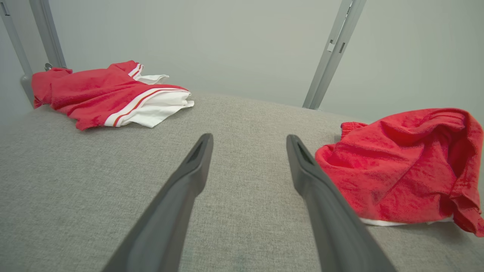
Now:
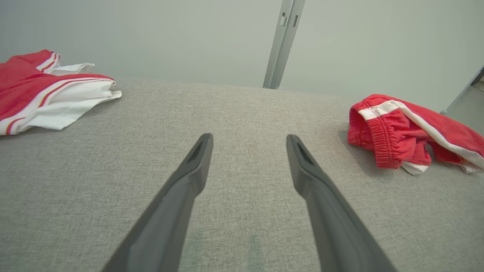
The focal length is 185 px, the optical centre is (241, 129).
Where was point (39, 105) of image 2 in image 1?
[135, 105]
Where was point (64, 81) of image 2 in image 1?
[155, 89]
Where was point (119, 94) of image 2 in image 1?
[192, 103]
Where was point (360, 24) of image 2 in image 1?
[408, 54]
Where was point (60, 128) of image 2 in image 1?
[152, 126]
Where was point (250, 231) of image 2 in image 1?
[306, 231]
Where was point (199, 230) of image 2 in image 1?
[264, 222]
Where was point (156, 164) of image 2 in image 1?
[227, 165]
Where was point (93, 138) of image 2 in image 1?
[177, 137]
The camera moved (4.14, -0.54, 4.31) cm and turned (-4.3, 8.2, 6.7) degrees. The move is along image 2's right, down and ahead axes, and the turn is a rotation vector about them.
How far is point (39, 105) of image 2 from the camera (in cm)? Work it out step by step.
Match in image 1: (135, 105)
Lens distortion: too large to triangulate
Estimated depth ≈ 21.5 cm
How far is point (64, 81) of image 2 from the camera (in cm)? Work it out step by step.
Match in image 1: (155, 89)
Lens distortion: too large to triangulate
Estimated depth ≈ 23.4 cm
